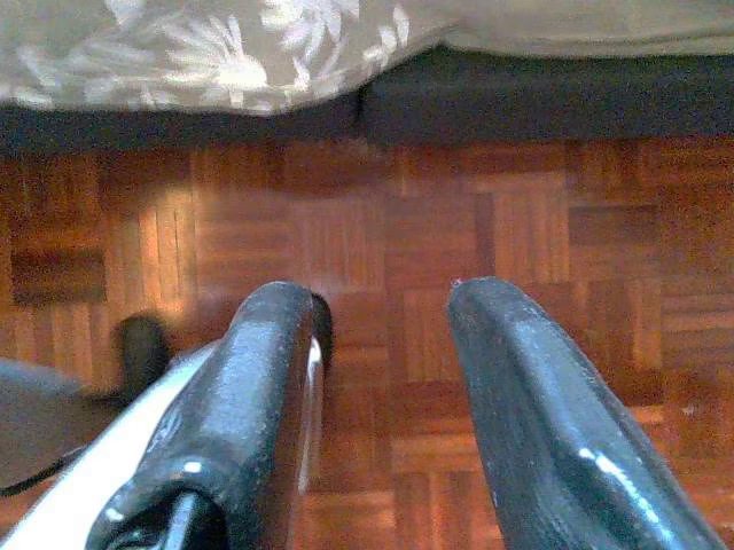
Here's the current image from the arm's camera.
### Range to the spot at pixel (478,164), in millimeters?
655

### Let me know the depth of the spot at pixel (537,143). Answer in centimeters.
65.6

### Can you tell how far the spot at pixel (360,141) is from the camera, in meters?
0.644

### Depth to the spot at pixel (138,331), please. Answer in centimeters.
62.7

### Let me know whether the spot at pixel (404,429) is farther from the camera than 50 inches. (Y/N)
N

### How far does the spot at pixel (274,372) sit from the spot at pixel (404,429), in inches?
25.6

